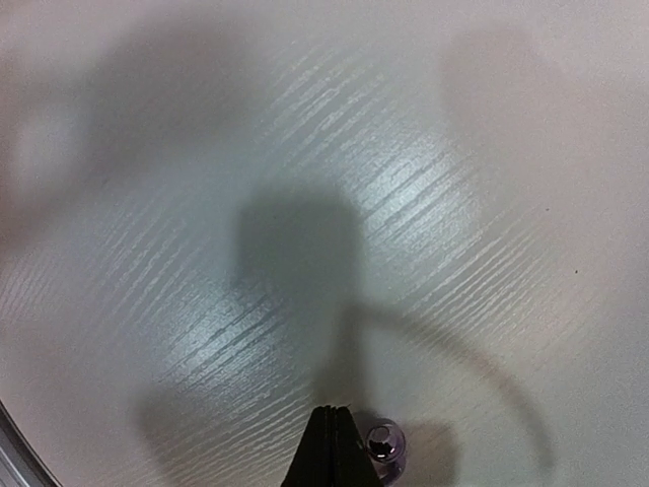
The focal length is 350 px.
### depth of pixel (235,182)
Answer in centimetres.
Around 10.2 centimetres

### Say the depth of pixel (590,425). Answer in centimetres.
Around 9.5 centimetres

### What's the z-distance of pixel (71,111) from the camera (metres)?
Around 0.107 metres

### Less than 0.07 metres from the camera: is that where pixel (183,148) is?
No

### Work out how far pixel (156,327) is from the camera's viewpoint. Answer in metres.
Around 0.106 metres

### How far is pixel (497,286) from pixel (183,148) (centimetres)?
Around 10.8 centimetres

